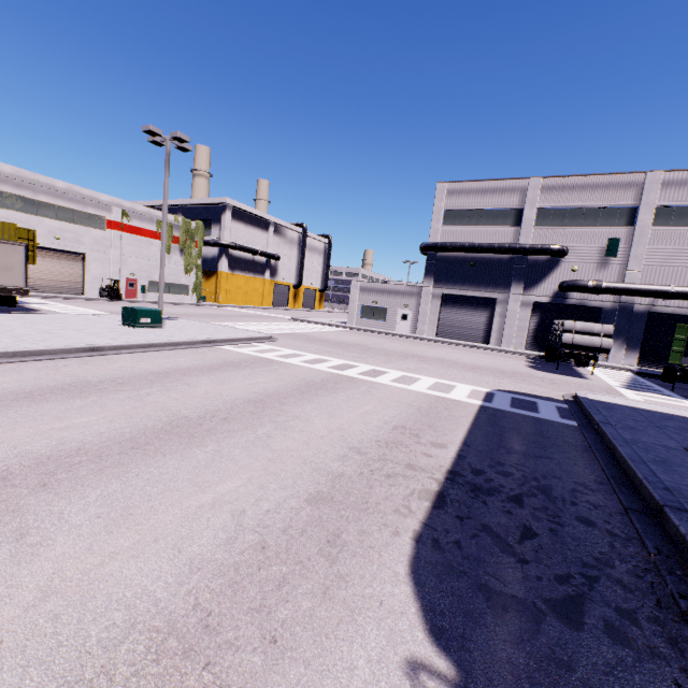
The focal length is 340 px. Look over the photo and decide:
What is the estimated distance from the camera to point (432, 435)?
7.83 metres

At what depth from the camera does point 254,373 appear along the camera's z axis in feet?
38.8

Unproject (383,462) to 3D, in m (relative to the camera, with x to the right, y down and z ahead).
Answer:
(0.71, 2.14, 6.20)

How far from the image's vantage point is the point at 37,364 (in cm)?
989

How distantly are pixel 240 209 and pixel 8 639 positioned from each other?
58.0 meters

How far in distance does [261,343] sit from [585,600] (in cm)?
1714

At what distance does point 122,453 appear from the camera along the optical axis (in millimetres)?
5500

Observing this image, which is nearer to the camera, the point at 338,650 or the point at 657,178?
the point at 338,650

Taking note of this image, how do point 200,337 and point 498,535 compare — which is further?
point 200,337

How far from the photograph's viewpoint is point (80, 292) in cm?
3650

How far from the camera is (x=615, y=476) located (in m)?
6.57

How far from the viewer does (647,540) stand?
4.64 m

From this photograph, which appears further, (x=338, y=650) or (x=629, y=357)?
(x=629, y=357)

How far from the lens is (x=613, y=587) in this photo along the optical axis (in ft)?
12.5

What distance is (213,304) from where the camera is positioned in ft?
161

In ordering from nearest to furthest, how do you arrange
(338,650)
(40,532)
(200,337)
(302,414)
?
1. (338,650)
2. (40,532)
3. (302,414)
4. (200,337)

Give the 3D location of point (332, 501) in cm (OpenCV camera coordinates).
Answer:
(-16, 221, 483)

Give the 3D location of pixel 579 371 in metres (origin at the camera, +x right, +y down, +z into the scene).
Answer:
(15.51, 1.80, 22.61)

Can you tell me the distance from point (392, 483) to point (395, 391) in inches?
240

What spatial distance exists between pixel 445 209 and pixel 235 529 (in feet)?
114

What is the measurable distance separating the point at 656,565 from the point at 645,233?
104 feet

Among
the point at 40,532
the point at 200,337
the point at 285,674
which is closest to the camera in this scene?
the point at 285,674

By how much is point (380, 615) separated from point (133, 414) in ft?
20.4
